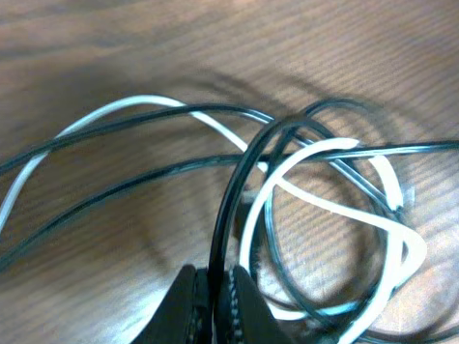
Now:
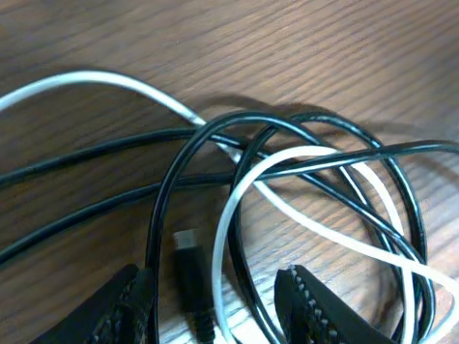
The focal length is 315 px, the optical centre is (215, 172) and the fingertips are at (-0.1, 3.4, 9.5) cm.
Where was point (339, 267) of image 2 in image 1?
[333, 230]
